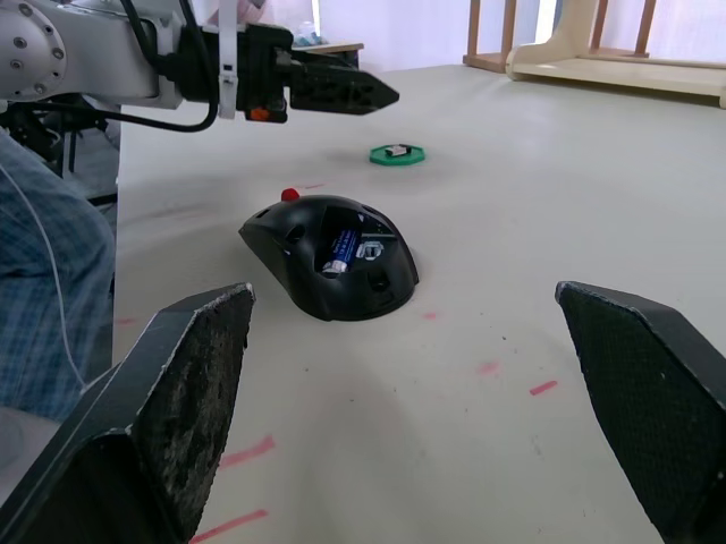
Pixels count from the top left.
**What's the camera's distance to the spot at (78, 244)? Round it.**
31 in.

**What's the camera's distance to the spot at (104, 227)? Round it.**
33 in.

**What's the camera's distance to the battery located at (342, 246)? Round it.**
8 in.

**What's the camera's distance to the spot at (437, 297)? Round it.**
8 in.

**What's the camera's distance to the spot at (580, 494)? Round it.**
4 in.

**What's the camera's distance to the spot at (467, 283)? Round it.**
8 in.

